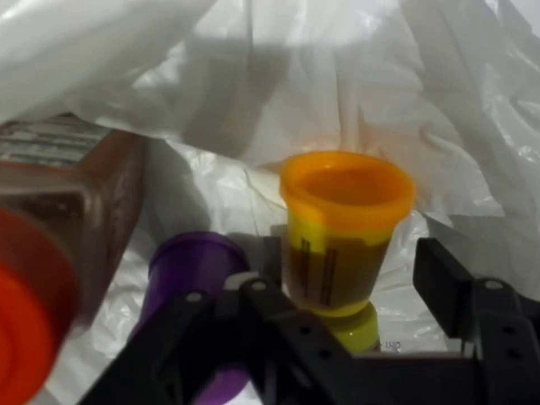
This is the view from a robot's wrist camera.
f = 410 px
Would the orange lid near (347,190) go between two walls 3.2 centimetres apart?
no
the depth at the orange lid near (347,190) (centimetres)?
about 15.1 centimetres
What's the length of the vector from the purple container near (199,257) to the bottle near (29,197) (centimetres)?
about 8.3 centimetres
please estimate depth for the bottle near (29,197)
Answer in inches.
about 3.5 inches
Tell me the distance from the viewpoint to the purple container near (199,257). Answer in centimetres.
about 16.5 centimetres
